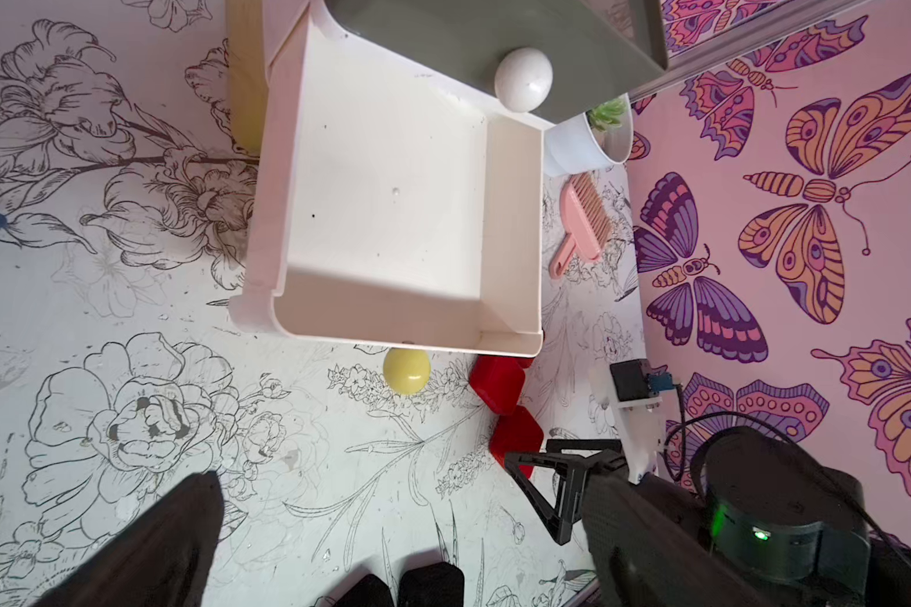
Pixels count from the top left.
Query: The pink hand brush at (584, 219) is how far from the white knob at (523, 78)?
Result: I'd say 44.3 cm.
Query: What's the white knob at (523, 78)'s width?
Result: It measures about 2.7 cm.
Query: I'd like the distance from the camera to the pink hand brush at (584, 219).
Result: Looks like 57.9 cm.
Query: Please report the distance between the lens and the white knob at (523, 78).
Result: That's 18.9 cm.
